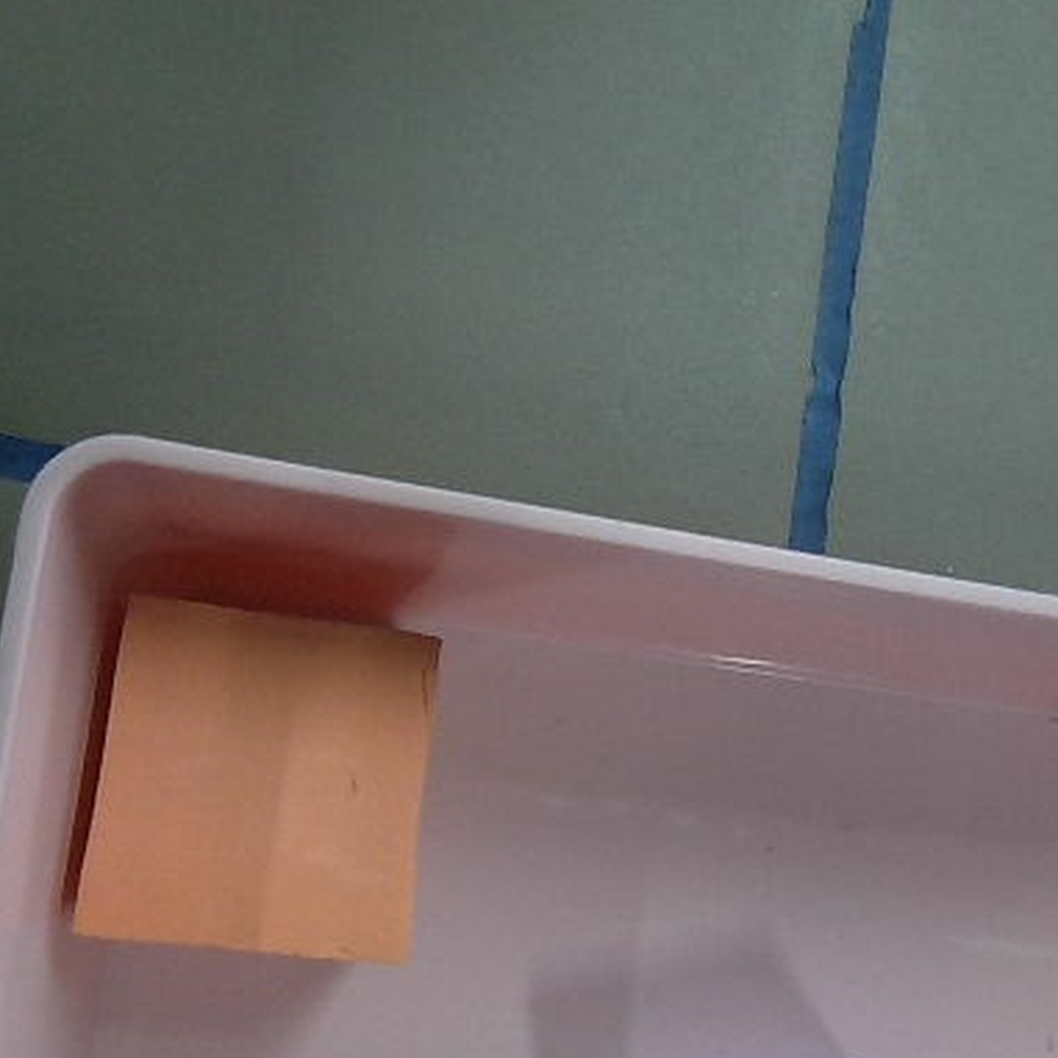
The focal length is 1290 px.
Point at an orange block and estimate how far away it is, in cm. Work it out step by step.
Pixel: (251, 820)
Edge pixels: (240, 950), (274, 616)
Span in pixels = sqrt((274 - 240)^2 + (950 - 616)^2) = 336 px
Physical span: about 6.3 cm
Distance from the camera = focal length * physical span / span in pixels = 1290 * 6.3 / 336 = 24.2 cm
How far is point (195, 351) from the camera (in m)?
0.31
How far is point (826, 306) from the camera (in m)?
0.34
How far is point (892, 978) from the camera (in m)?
0.33
